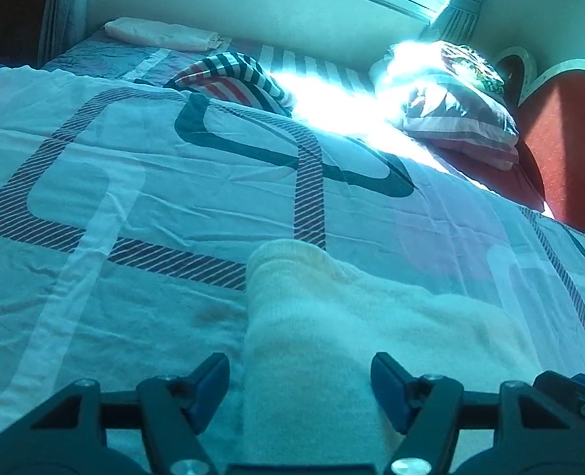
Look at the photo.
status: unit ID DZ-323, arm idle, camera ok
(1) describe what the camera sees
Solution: A cream cloth item lies on a bed with a patterned cover, with pillows and bright light in the background and black gripper parts along the bottom edge.
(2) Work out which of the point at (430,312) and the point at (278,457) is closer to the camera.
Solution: The point at (278,457) is in front.
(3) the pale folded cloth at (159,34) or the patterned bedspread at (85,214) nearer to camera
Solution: Closer: the patterned bedspread
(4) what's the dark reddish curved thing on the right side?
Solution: looks like a headboard
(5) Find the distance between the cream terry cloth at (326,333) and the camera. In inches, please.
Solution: The cream terry cloth at (326,333) sits about 6.5 inches away.
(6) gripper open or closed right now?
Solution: It looks open, with the black fingers spread apart.
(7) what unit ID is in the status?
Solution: DZ-323
